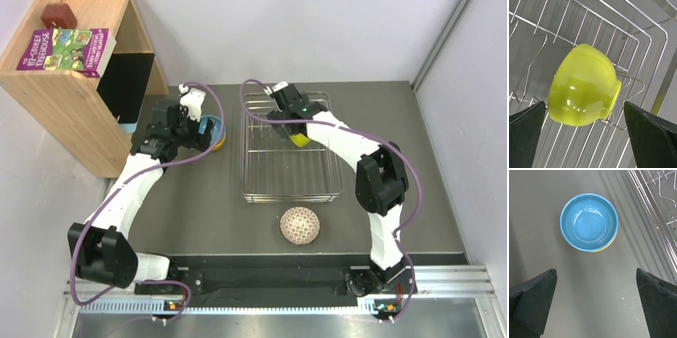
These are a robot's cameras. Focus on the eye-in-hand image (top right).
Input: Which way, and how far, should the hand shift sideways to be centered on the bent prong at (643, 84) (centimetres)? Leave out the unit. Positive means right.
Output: 13.4
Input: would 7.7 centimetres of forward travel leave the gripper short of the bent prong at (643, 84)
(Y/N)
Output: Y
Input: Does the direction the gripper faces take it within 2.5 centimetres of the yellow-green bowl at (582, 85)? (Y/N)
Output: Y
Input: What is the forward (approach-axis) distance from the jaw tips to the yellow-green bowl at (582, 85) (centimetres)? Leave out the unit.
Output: 1.3
